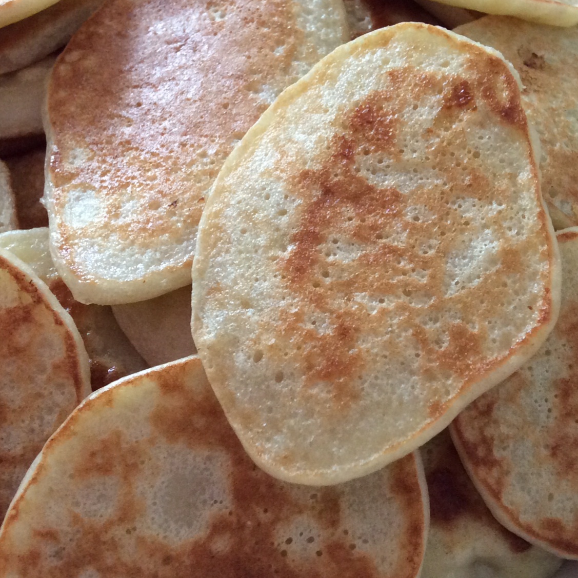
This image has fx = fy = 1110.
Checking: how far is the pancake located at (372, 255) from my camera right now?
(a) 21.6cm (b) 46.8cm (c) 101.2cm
a
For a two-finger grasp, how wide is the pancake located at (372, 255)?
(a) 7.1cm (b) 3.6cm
a
